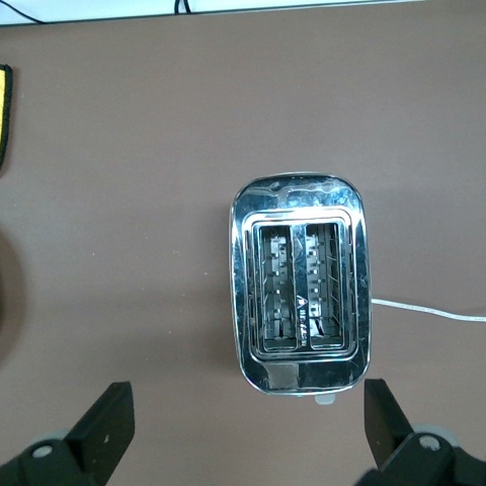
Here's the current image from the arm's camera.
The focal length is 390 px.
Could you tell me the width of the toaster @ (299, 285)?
155mm.
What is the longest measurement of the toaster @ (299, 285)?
250mm.
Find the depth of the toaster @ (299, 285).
443mm.
